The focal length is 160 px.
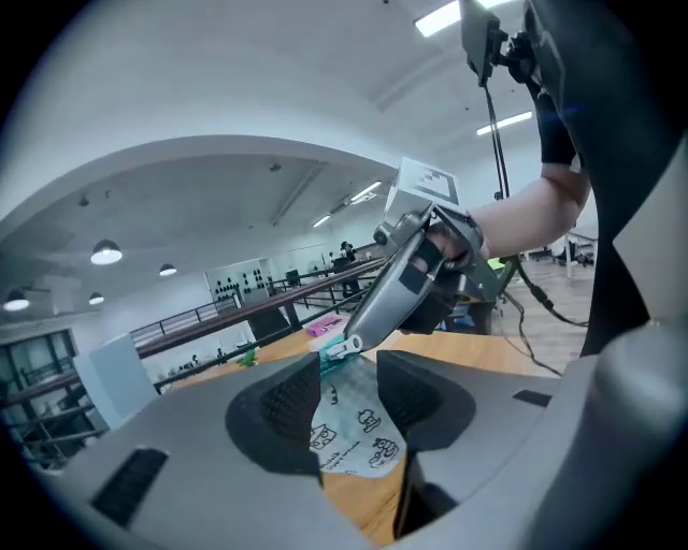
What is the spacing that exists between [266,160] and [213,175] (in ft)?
3.54

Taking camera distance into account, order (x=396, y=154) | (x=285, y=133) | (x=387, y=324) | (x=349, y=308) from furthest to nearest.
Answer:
(x=349, y=308), (x=396, y=154), (x=285, y=133), (x=387, y=324)

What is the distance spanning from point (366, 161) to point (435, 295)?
1982 millimetres

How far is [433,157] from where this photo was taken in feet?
11.00

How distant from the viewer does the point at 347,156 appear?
1458 millimetres

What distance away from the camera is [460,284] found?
13.3cm

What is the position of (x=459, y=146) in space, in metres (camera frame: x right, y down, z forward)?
(2.772, -3.091, 2.852)

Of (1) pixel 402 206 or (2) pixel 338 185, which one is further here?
(2) pixel 338 185

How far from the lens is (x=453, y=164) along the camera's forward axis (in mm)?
3139

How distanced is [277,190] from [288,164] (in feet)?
3.38

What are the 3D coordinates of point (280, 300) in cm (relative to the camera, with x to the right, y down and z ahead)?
(-40.9, 16.8, 96.8)

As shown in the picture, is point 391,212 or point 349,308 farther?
point 349,308

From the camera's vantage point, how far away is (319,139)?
1208 mm

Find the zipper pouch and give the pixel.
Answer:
(349, 423)

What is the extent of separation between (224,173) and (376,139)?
285.8 centimetres

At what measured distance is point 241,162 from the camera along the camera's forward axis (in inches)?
94.01

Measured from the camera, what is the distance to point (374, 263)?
1.54m

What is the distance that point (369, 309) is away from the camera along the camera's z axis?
0.11 metres
